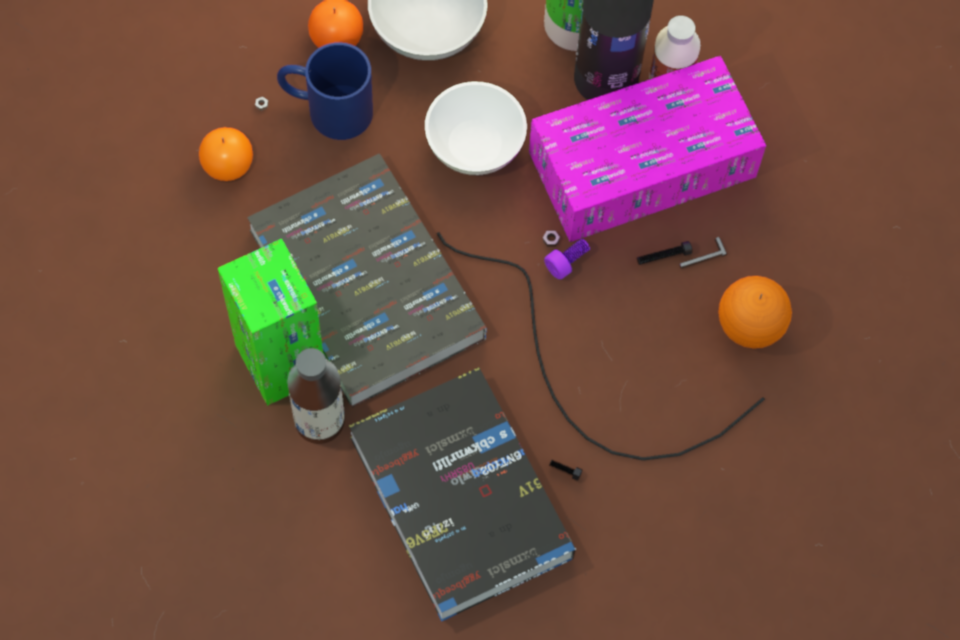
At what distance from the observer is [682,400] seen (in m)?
2.182

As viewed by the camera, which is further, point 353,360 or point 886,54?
point 886,54

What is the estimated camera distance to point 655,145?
221.8 centimetres

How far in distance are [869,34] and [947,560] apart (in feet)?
2.113

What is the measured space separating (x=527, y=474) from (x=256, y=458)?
0.291m

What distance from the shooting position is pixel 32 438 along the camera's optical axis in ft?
7.049

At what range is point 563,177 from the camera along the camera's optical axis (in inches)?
86.62

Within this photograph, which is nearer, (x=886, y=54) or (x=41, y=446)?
(x=41, y=446)

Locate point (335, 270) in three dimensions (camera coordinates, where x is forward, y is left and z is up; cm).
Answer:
(219.8, 15.8, 5.4)

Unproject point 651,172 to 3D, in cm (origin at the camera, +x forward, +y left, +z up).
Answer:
(220.5, -18.8, 16.2)

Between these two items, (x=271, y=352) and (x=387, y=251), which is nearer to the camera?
(x=271, y=352)

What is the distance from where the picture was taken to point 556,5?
7.502ft

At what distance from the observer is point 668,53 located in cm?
225.5

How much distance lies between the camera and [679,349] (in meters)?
2.206

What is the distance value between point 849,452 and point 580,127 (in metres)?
0.461

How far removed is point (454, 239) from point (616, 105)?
23.4 centimetres

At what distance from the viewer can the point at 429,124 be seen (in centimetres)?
226.9

